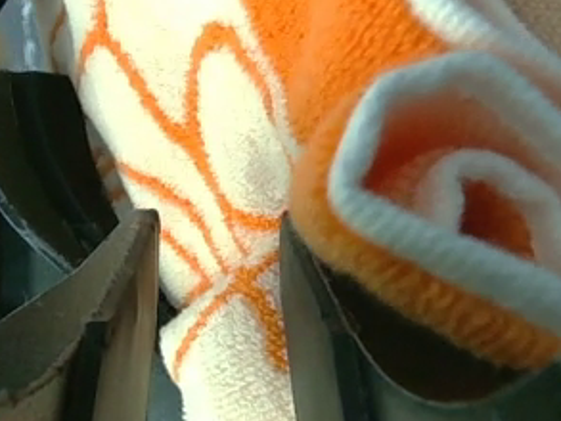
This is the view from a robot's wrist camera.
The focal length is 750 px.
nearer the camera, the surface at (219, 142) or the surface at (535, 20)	surface at (535, 20)
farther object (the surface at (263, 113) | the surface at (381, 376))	surface at (263, 113)
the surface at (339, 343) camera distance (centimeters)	8.6
